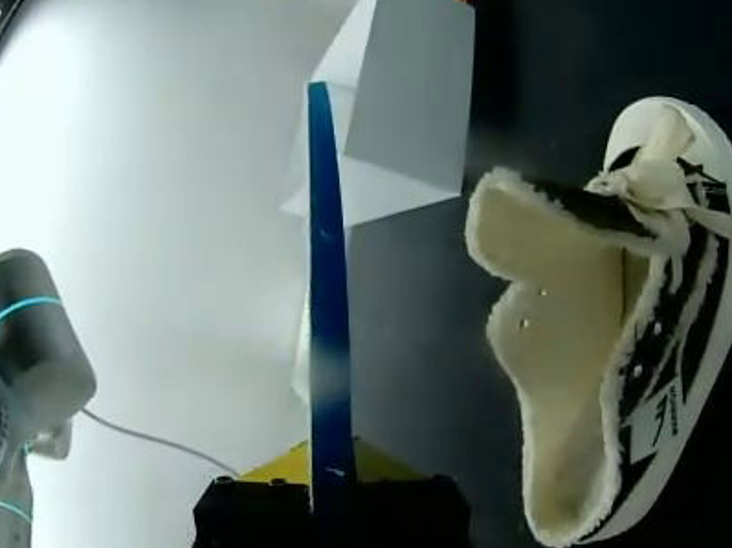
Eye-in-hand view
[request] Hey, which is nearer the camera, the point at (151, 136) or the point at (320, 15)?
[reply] The point at (151, 136).
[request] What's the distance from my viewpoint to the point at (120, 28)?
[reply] 1.25 m.
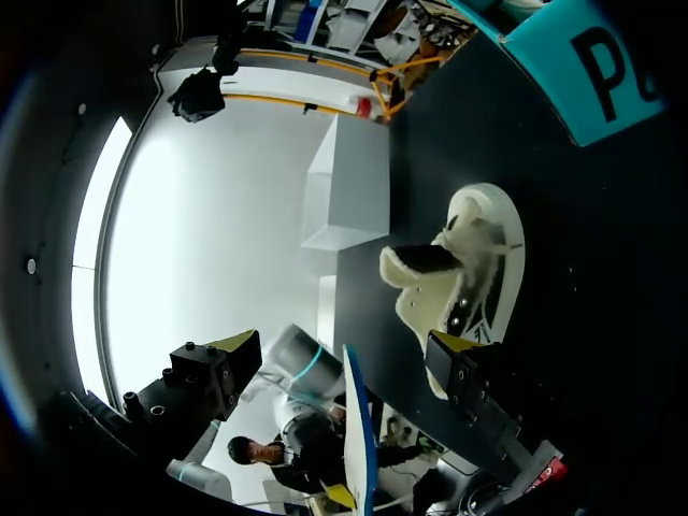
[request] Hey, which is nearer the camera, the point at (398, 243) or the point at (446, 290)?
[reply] The point at (446, 290).
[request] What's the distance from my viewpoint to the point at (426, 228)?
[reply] 0.37 m.
